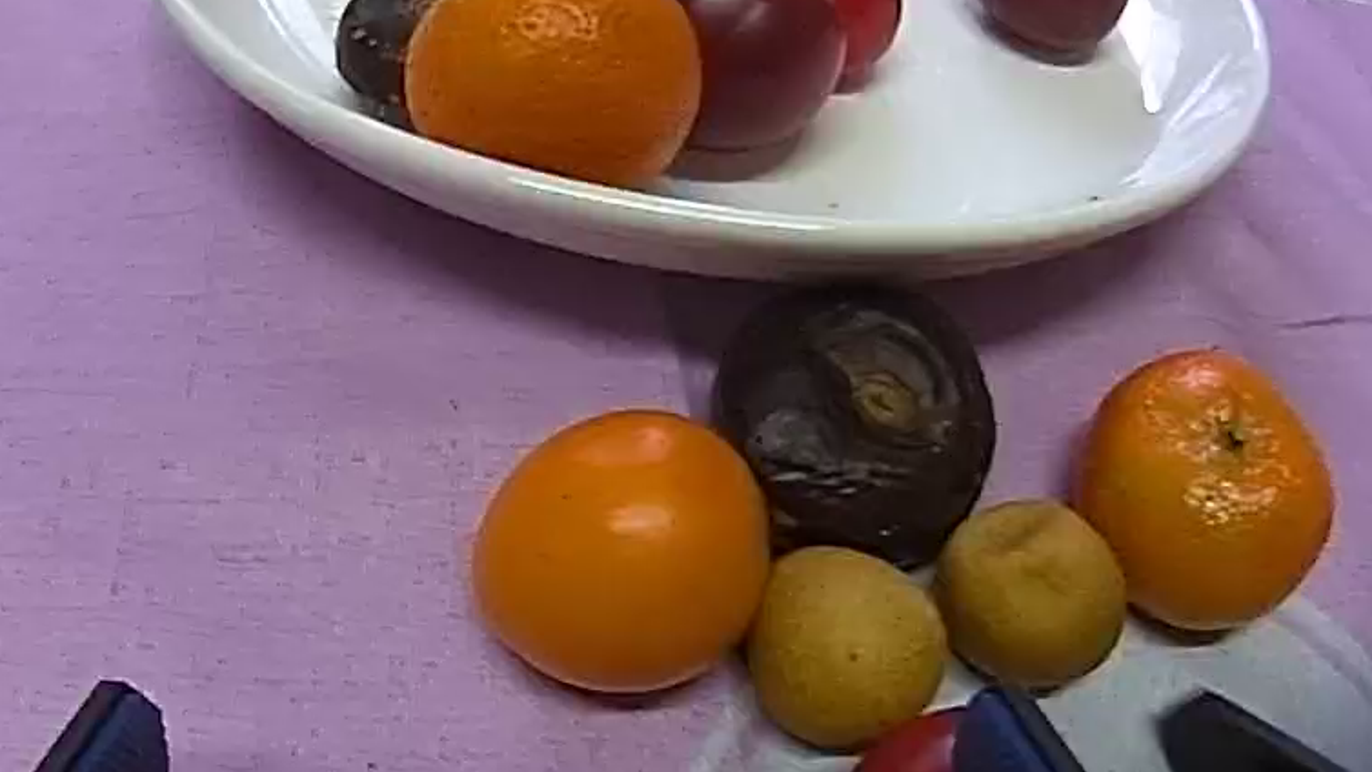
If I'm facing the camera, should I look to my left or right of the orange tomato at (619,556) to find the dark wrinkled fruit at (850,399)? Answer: Left.
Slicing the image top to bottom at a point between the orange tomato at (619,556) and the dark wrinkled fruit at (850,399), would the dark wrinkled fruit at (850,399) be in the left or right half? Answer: Right.
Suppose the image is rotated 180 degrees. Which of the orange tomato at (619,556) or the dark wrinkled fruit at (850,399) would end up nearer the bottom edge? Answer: The dark wrinkled fruit.
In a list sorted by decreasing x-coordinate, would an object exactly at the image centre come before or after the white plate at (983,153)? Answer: After.
